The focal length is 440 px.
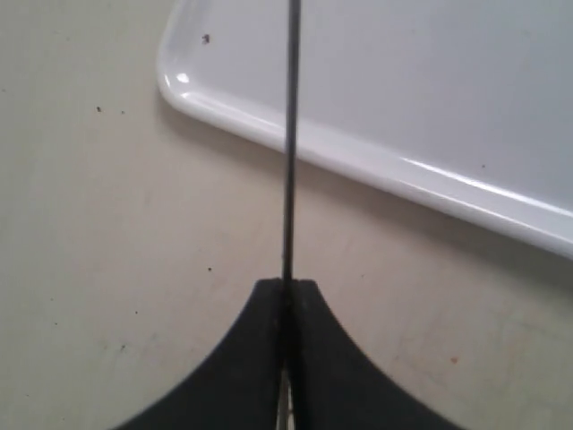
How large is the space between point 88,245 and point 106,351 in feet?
0.206

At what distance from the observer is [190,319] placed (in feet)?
0.772

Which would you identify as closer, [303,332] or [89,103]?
[303,332]

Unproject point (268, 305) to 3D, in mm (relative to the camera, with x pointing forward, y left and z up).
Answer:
(99, 4, -25)

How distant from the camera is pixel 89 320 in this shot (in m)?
0.264

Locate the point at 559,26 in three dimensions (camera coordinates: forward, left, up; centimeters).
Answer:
(17.7, -10.9, 6.7)

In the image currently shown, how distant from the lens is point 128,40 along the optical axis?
0.271m

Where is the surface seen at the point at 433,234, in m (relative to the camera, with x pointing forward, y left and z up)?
(0.190, -0.064, -0.017)

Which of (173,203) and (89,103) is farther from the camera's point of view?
(89,103)

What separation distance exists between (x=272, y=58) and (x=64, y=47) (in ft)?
0.509

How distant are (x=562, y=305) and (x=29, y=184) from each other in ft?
1.001

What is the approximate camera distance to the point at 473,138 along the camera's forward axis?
18.6 centimetres

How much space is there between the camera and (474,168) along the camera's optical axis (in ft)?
0.605

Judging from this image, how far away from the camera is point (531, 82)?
7.05 inches

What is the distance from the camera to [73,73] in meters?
0.287

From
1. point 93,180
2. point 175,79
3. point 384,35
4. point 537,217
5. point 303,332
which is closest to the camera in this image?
point 303,332

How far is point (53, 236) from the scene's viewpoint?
28.1cm

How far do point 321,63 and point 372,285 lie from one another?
0.109 meters

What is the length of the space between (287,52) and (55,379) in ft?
0.775

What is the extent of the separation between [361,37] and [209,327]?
0.163 metres

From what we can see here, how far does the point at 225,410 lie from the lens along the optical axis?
0.203 feet

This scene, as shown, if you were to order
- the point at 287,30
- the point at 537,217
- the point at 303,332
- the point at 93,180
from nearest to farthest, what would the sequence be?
the point at 303,332 < the point at 537,217 < the point at 287,30 < the point at 93,180

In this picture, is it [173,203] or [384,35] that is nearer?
[384,35]
